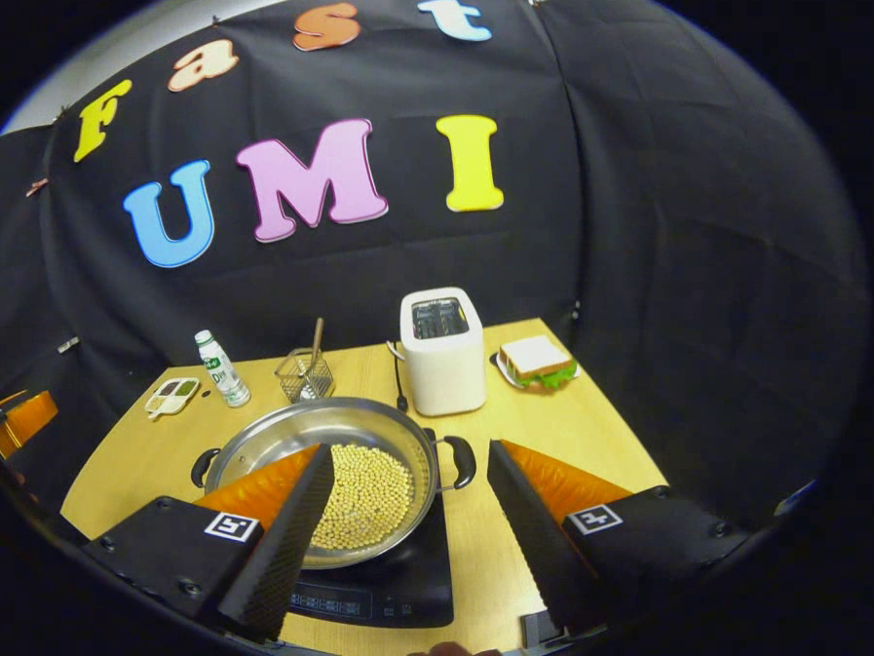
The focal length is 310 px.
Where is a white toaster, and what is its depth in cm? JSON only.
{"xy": [440, 326], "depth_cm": 51.1}
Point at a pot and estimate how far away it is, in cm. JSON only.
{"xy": [337, 420], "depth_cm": 41.7}
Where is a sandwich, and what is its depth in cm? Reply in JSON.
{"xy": [536, 362], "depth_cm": 51.5}
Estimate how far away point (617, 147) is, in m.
0.633
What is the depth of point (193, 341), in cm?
85.2
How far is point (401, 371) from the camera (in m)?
0.658
